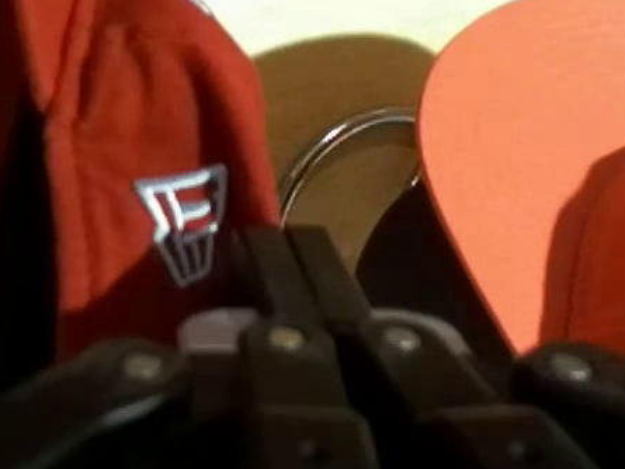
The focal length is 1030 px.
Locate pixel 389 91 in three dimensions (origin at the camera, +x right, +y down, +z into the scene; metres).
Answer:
(0.035, -0.068, 0.502)

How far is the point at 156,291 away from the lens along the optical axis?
17.1 cm

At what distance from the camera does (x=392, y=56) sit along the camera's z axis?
49.9cm

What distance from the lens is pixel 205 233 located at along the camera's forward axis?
176mm

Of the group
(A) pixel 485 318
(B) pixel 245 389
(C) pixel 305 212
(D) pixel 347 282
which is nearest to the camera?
(B) pixel 245 389

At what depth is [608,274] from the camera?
326 millimetres

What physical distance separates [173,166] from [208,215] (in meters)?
0.01

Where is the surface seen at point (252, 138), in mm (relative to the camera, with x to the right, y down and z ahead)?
(-11, -17, 180)

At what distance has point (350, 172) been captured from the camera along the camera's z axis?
1.643ft

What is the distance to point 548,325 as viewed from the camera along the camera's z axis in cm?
32.8

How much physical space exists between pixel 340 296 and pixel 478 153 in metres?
0.21

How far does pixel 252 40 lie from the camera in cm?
45.5

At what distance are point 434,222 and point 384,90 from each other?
12.5 cm

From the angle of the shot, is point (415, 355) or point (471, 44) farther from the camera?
point (471, 44)

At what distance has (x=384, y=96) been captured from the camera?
1.641ft

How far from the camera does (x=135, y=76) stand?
7.00 inches

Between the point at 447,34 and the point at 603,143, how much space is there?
0.16 m

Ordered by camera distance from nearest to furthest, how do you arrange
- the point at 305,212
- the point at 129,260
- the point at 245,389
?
the point at 245,389, the point at 129,260, the point at 305,212

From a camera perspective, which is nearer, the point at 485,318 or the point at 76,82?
the point at 76,82

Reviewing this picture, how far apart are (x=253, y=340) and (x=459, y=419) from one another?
1.16 inches

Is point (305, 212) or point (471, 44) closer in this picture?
point (471, 44)

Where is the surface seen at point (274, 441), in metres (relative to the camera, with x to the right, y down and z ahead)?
(-0.004, 0.020, 0.101)

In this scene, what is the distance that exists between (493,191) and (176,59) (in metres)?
0.18
